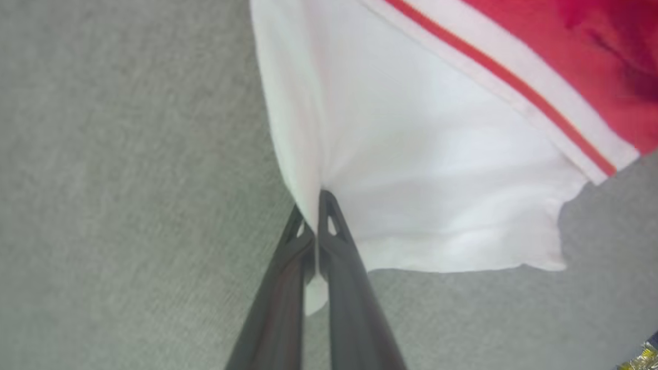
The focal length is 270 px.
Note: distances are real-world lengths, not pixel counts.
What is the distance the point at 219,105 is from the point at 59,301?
0.147m

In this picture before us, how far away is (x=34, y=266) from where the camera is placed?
0.138 metres

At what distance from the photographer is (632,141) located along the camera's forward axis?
0.318 feet

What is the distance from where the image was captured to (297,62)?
9.2cm

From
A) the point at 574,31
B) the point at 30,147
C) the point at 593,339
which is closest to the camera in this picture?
the point at 574,31

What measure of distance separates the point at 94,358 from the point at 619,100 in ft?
0.932

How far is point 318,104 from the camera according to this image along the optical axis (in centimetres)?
9.8

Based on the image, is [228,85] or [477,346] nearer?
[228,85]

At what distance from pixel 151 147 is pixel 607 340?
0.833ft

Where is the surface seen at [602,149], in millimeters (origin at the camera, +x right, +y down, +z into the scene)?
(105, -14, 99)

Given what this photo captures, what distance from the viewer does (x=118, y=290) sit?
0.135 m

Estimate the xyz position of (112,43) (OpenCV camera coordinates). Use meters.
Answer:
(-0.084, -0.055, 0.101)

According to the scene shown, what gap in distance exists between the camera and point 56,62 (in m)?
0.106

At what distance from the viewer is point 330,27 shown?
93 millimetres

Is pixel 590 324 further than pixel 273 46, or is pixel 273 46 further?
pixel 590 324

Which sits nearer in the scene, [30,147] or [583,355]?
[30,147]

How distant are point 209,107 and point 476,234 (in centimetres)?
12.0

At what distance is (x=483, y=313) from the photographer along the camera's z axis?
0.130m

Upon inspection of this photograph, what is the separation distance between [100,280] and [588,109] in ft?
0.749

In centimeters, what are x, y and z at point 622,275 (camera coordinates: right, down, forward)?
(14.5, 4.5, 12.6)

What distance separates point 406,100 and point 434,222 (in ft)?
0.167

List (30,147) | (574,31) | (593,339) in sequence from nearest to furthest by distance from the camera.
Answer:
(574,31)
(30,147)
(593,339)

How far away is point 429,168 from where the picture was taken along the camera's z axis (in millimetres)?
106
